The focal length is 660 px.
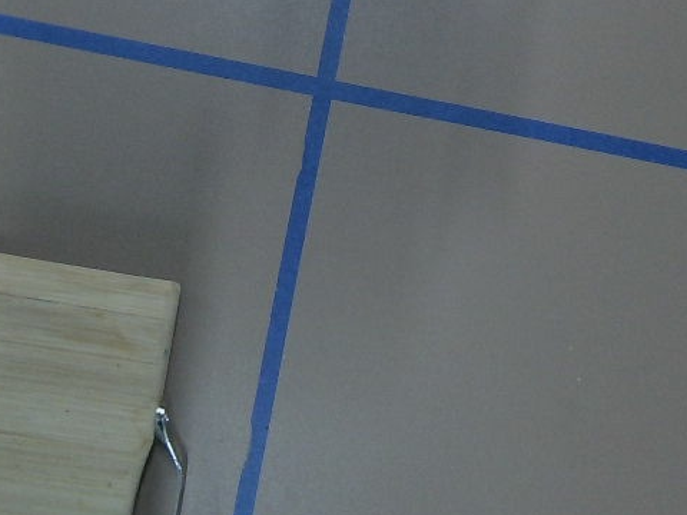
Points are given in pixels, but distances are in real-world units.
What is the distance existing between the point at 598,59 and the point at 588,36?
0.014m

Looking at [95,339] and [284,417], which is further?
[284,417]

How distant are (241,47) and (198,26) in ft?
0.082

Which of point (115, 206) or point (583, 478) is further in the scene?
point (583, 478)

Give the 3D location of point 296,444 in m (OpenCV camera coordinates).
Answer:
(-0.025, 0.098, 0.352)

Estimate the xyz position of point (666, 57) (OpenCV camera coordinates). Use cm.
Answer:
(17.6, -10.9, 36.8)

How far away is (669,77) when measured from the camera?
0.369m

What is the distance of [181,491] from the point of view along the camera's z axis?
344mm

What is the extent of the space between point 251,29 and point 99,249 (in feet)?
0.462

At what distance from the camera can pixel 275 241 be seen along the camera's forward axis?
0.348 m

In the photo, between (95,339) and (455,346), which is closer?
(95,339)

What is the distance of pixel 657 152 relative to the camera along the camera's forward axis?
36.8cm

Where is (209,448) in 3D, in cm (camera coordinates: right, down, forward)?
(-7.0, 10.0, 34.7)

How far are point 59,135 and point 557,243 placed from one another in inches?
10.64

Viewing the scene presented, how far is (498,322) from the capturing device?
36.2 cm

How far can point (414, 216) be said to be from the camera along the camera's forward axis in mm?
356

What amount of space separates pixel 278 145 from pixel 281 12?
0.071 meters

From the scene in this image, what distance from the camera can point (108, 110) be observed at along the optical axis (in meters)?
0.337

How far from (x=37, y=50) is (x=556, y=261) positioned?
0.971 ft

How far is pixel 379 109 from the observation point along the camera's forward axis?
0.353 meters

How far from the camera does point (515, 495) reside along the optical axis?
36.5 cm
